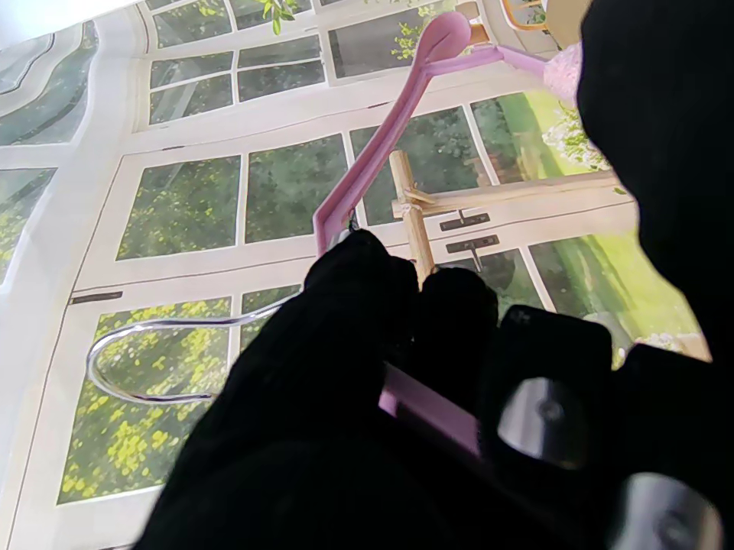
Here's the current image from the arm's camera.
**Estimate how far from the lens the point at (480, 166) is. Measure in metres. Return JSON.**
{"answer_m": 0.663}

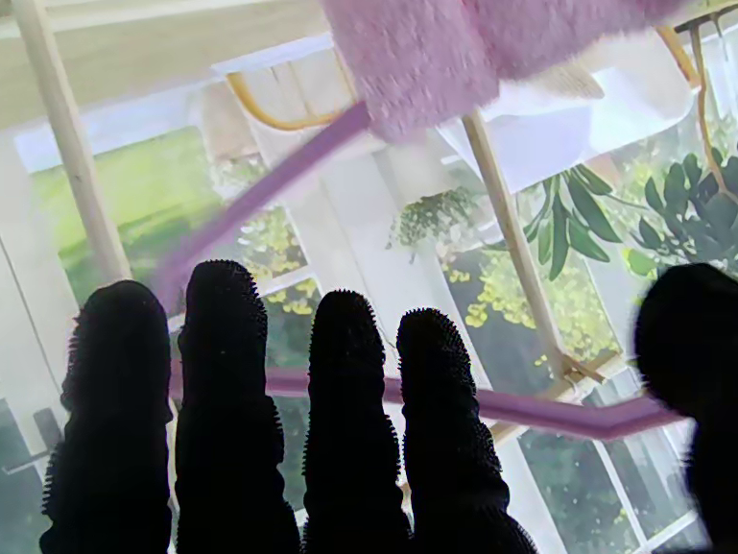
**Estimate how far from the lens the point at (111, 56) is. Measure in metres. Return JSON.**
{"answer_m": 0.414}

